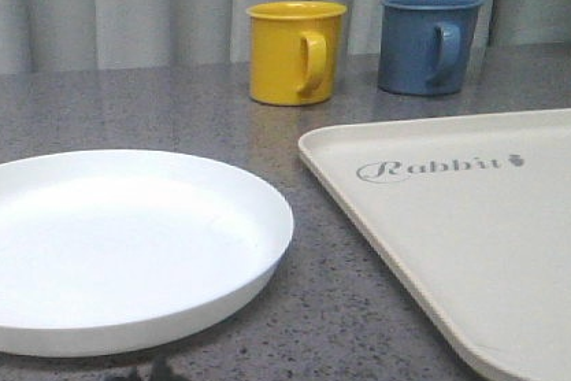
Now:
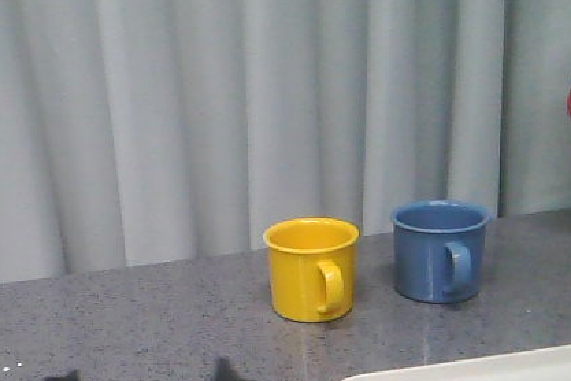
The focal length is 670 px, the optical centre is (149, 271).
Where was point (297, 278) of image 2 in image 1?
[279, 52]
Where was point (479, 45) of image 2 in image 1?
out of view
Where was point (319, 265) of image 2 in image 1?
[304, 34]
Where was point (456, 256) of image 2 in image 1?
[446, 35]
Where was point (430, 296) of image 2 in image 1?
[413, 87]
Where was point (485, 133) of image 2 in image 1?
out of view
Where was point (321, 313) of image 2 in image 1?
[299, 92]
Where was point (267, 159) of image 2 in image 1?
out of view
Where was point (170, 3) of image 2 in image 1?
out of view
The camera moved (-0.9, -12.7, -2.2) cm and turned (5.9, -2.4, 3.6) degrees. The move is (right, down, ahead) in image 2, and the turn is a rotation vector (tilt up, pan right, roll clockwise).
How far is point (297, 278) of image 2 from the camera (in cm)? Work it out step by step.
Same point in image 1: (279, 52)
Lens distortion: small
Corrected for the turn = (279, 52) rotated by (-5.9, 2.4, -3.6) degrees = (293, 116)
Disparity in y = 116 - 278 = -162 px
Pixels from centre = 116 - 271 = -155 px
Depth = (focal length * move down - pixels from centre * move ahead) / disparity = (670 * (-12.7) - (-155) * (-2.2)) / (-162) = (-8509 - 341) / (-162) = -8850 / (-162) = 54.6 cm
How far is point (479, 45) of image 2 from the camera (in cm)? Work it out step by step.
Same point in image 1: out of view, so can't triangulate
Estimated depth ~ 67.6 cm
